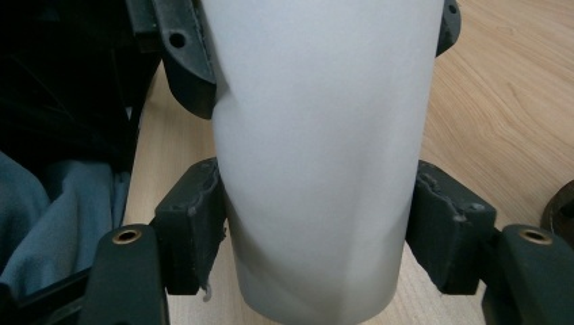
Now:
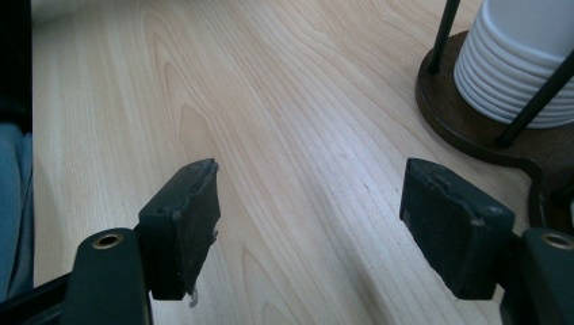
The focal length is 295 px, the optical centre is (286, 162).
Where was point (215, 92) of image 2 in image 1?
hidden
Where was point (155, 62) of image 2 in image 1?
hidden
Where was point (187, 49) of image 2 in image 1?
hidden
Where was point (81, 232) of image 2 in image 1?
hidden
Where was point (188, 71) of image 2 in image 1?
hidden
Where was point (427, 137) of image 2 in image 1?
hidden
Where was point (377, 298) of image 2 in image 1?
out of view
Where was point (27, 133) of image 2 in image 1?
[117, 174]
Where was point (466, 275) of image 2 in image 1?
on the gripper
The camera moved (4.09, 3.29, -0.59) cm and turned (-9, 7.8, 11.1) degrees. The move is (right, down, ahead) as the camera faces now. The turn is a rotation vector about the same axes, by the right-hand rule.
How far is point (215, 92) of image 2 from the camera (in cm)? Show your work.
In image 1: hidden, so can't triangulate
Depth ≈ 23.4 cm
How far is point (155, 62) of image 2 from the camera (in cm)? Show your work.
In image 1: hidden, so can't triangulate
Depth ≈ 26.5 cm
